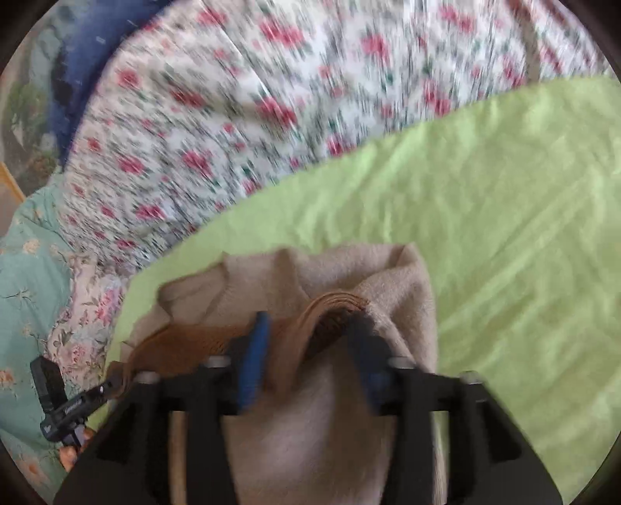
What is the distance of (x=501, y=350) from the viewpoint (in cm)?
9.6

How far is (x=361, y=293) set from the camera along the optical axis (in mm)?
140

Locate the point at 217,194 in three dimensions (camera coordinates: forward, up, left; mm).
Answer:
(353, 99, 144)

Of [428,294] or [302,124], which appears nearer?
[428,294]

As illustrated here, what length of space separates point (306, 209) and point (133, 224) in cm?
35.7

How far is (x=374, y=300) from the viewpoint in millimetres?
136

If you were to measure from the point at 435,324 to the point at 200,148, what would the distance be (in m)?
0.34

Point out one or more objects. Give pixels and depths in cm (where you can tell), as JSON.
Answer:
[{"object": "curled brown band", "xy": [333, 306]}, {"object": "green cloth", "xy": [503, 216], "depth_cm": 13.0}, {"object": "beige garment", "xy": [396, 287], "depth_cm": 13.9}]

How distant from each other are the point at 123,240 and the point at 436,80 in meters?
0.65

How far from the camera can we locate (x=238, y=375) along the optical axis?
0.244 feet

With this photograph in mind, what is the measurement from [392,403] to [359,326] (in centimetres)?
4.3

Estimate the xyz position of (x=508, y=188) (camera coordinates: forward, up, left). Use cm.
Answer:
(13.5, 5.4, -16.1)

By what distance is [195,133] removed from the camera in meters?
0.27

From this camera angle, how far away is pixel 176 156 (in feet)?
0.98

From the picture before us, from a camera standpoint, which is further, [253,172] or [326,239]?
[253,172]

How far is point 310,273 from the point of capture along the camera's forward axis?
17.2 centimetres

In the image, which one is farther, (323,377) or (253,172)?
(253,172)

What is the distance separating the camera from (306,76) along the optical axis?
0.22 m
